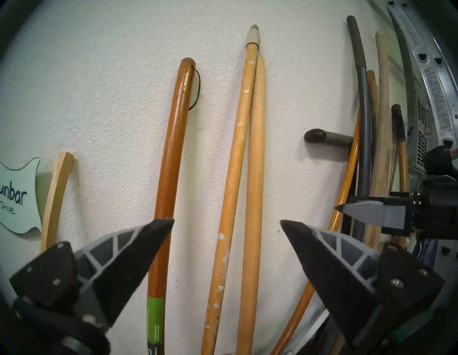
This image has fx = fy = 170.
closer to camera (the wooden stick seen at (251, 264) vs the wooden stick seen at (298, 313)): the wooden stick seen at (251, 264)
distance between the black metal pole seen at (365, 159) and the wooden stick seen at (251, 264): 40 centimeters
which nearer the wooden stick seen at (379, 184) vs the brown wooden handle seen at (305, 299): the brown wooden handle
